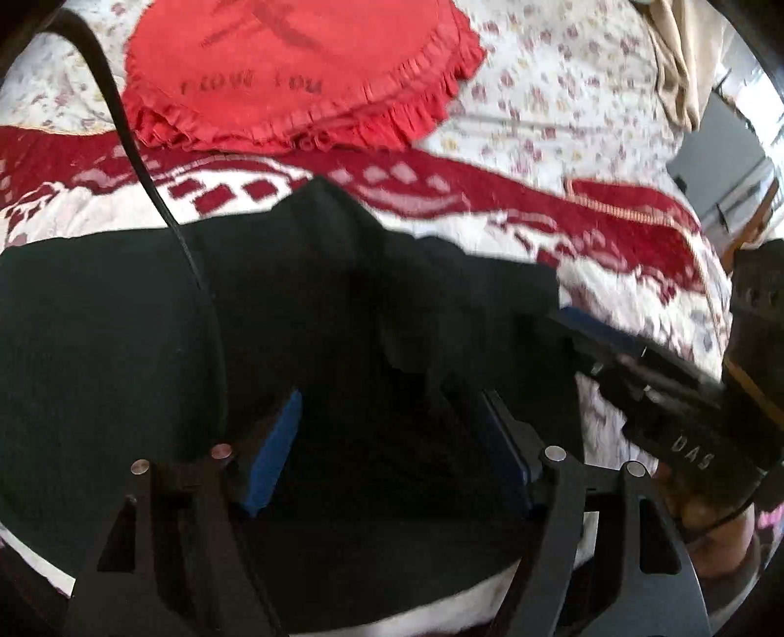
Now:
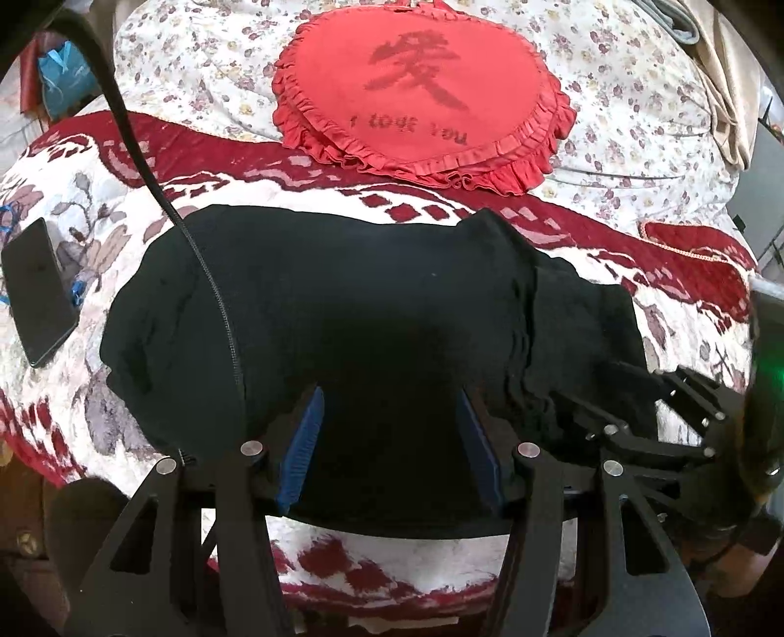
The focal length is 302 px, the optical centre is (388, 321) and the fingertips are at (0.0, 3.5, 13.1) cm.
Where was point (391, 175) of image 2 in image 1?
[219, 147]
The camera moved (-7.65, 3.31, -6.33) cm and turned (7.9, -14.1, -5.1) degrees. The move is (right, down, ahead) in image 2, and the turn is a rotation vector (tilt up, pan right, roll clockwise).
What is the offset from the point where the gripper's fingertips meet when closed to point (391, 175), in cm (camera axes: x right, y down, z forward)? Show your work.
Match in image 1: (219, 147)
Lens distortion: too large to triangulate
Depth by eye ≈ 29.6 cm
Right of the camera ≈ 0.3 cm
Down from the camera ≈ -15.6 cm
Offset = (right, down, depth) - fingertips = (0.3, -15.6, 29.6) - (0.0, 3.5, 13.1) = (0.3, -19.1, 16.5) cm
Would the fingertips close on that exact spot? no
